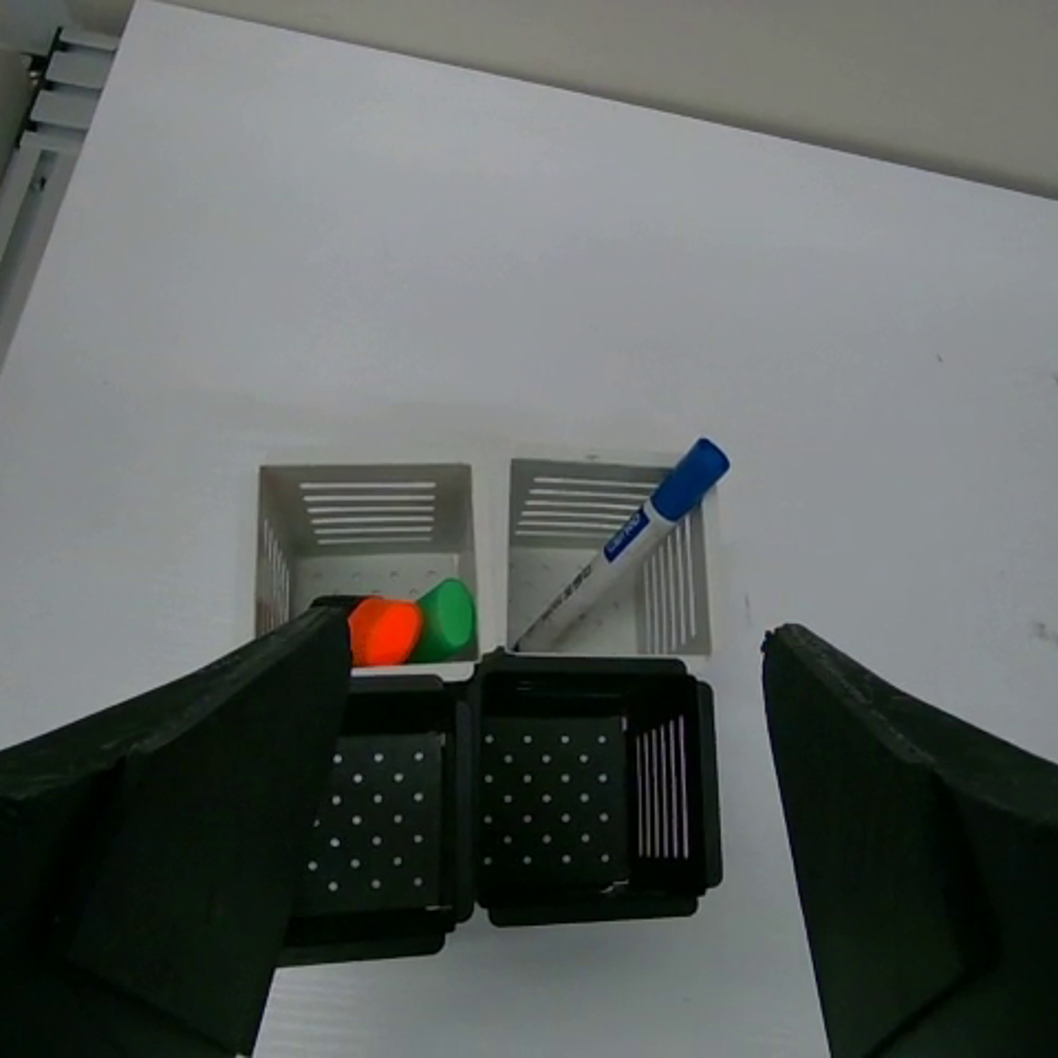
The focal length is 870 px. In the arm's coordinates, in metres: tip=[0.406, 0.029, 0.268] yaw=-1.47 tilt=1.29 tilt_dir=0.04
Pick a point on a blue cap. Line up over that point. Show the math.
Blue cap: pixel (702, 468)
Spot straight below the gripper: (475, 759)
Offset right in the image: about 0.076 m
Offset up in the image: about 0.105 m
Image right, in the arm's axes = (cos(yaw), sin(yaw)) = (cos(-1.47), sin(-1.47)) = (0.101, -0.995)
Image up, in the arm's axes = (-sin(yaw), cos(yaw)) = (0.995, 0.101)
Move = offset right * image right + offset up * image up = 0.076 * (0.101, -0.995) + 0.105 * (0.995, 0.101) = (0.112, -0.065) m
New position = tip + move = (0.406, 0.029) + (0.112, -0.065) = (0.518, -0.036) m
Distance to move = sqrt(0.112^2 + (-0.065)^2) = 0.129 m
Lined up before the move (within 0.02 m)? 0.129 >= 0.02, so no
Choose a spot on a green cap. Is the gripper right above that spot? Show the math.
Green cap: pixel (446, 607)
Spot straight below the gripper: (475, 759)
Offset right in the image: about -0.013 m
Offset up in the image: about 0.053 m
Image right, in the arm's axes = (cos(yaw), sin(yaw)) = (cos(-1.47), sin(-1.47)) = (0.101, -0.995)
Image up, in the arm's axes = (-sin(yaw), cos(yaw)) = (0.995, 0.101)
Move = offset right * image right + offset up * image up = -0.013 * (0.101, -0.995) + 0.053 * (0.995, 0.101) = (0.051, 0.018) m
New position = tip + move = (0.406, 0.029) + (0.051, 0.018) = (0.457, 0.047) m
Distance to move = sqrt(0.051^2 + 0.018^2) = 0.054 m
Lined up (within 0.02 m)? 0.054 >= 0.02, so no
